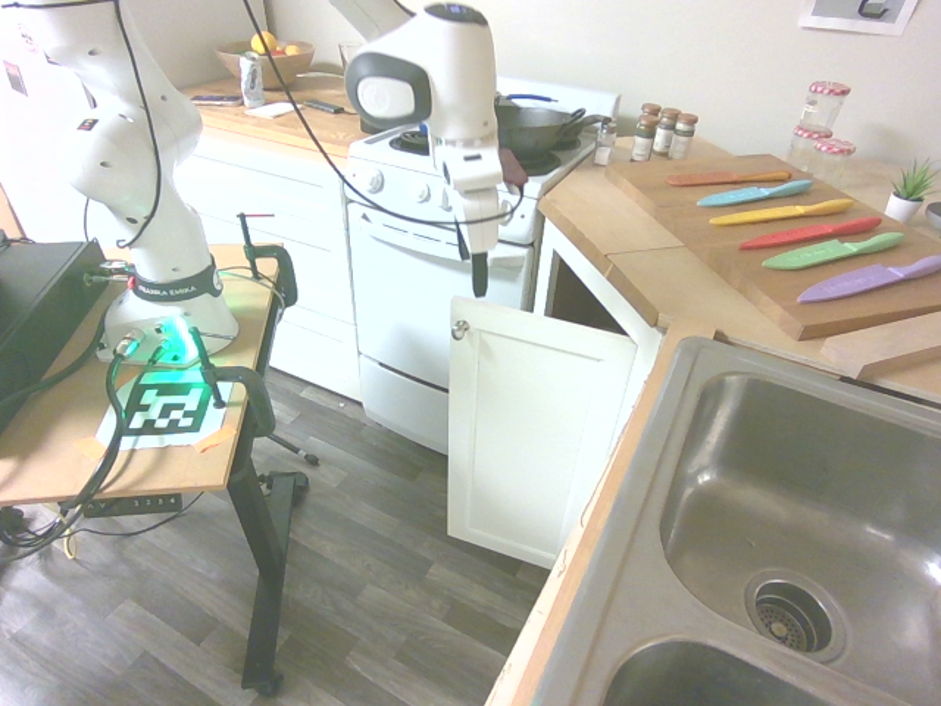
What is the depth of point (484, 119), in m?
0.684
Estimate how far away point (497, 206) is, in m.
0.694
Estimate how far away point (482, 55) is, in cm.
63.6
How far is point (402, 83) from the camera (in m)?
0.644
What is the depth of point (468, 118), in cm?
67.4
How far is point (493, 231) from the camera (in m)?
0.710
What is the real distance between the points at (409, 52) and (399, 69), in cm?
2.3
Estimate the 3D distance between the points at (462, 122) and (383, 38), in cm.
12.5
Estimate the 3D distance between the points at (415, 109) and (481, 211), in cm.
13.6
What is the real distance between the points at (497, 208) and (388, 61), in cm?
20.1
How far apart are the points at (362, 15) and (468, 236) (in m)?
0.310
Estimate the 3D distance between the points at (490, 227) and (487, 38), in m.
0.204
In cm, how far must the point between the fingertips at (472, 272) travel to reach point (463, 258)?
4.0
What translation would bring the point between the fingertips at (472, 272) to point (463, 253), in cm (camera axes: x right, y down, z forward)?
-1.3, -3.2, 2.2
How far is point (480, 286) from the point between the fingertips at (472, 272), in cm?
5.0
